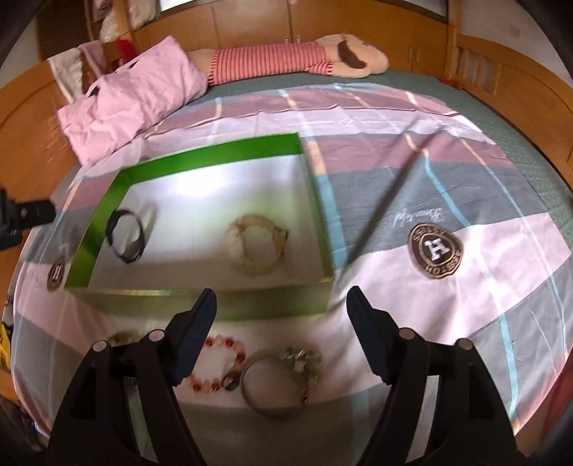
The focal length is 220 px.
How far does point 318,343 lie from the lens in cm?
17.6

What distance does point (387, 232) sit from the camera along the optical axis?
9.14 inches

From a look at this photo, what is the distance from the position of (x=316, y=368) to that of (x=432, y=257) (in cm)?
17.7

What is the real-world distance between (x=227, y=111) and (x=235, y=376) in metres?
0.595

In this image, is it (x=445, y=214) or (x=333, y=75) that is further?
(x=333, y=75)

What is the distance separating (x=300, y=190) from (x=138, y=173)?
0.808 ft

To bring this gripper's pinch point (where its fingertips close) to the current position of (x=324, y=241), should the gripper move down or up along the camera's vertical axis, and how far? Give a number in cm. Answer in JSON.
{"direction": "up", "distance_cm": 3.1}

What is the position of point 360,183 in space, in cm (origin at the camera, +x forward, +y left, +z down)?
(29.7, -11.0, -7.2)

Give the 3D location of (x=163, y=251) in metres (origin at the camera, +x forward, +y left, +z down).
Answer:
(0.251, 0.151, 0.023)

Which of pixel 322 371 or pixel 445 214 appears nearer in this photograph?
pixel 322 371

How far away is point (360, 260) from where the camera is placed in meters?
0.211

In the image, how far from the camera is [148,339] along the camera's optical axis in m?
0.068

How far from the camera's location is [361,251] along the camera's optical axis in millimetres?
217

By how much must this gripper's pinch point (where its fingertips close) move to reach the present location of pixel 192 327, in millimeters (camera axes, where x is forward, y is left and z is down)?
(-47, 39, 3)

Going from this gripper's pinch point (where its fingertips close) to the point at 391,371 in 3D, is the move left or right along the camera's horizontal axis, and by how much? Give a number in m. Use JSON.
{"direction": "right", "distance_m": 0.036}

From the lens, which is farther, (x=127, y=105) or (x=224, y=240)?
(x=127, y=105)

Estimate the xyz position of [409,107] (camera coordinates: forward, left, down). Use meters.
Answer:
(0.500, -0.379, -0.380)

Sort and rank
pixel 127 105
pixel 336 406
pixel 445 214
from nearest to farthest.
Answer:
pixel 336 406, pixel 445 214, pixel 127 105

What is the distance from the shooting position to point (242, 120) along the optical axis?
1.540 feet

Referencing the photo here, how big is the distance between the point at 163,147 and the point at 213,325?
1.433 feet

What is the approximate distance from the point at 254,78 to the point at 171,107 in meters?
0.413

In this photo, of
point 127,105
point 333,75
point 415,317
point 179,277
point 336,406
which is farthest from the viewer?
point 333,75

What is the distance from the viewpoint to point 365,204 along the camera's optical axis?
0.271 m

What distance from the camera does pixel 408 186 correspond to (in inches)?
10.55

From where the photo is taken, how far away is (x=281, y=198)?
289 millimetres

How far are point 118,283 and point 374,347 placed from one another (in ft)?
0.966

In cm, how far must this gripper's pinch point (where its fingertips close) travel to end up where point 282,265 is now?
9.8
